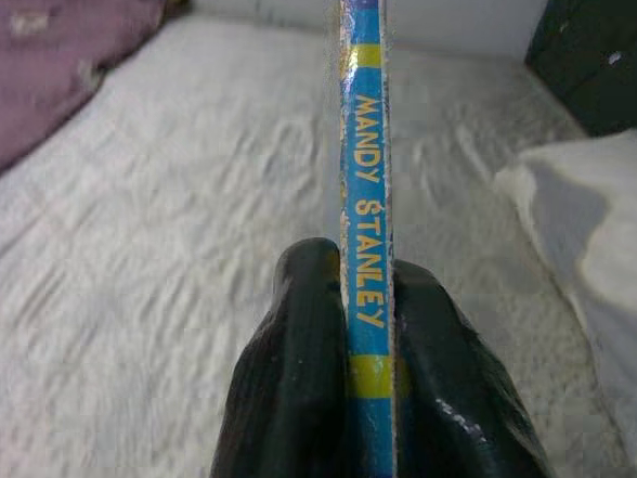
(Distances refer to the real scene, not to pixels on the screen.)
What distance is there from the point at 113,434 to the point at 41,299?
0.195 m

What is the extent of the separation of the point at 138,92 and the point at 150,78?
74mm

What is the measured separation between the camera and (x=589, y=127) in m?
1.029

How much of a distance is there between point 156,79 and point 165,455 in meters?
0.824

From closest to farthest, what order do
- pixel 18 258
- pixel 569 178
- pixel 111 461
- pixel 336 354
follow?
pixel 336 354
pixel 111 461
pixel 18 258
pixel 569 178

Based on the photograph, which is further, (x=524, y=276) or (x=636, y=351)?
(x=524, y=276)

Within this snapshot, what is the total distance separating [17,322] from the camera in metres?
0.476

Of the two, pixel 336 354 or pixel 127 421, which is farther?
pixel 127 421

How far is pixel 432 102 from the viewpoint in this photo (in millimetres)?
1077

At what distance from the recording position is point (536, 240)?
2.170ft

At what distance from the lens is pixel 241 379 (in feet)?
0.216

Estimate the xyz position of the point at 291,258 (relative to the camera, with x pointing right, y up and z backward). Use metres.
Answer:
(-0.005, -0.004, -0.092)

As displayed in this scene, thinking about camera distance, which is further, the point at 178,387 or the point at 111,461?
the point at 178,387

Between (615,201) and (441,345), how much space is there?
611mm

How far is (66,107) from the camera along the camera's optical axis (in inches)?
32.07

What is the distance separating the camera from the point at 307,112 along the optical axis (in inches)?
37.18

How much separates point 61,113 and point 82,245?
0.363 metres

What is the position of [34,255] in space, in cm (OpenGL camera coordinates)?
(-35.2, -2.0, -55.1)

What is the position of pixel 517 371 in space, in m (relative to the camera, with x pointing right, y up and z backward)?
(0.232, -0.155, -0.507)

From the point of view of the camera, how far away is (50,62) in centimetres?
91.1

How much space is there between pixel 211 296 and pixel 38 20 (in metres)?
0.952

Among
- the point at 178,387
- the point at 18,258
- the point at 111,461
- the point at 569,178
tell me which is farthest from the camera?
the point at 569,178

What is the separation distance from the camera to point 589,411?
1.576ft
